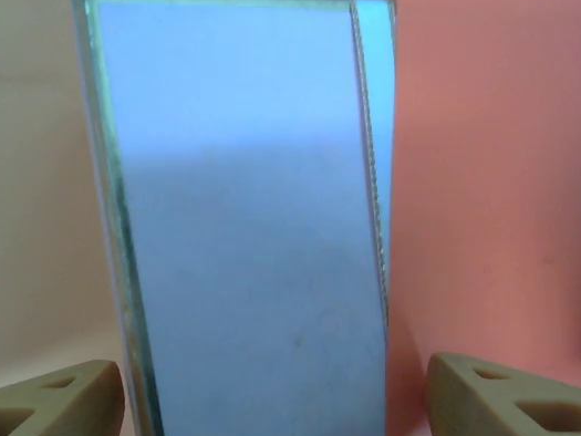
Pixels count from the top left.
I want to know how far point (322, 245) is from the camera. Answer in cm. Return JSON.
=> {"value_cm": 8.2}
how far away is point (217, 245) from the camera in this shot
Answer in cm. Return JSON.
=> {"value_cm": 7.3}
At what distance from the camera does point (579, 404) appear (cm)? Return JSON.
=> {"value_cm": 7.1}
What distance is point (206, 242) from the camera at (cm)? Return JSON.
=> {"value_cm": 7.2}
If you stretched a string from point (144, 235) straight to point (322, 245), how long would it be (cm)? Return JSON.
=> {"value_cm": 3.3}
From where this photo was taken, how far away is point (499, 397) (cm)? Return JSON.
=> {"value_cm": 7.2}
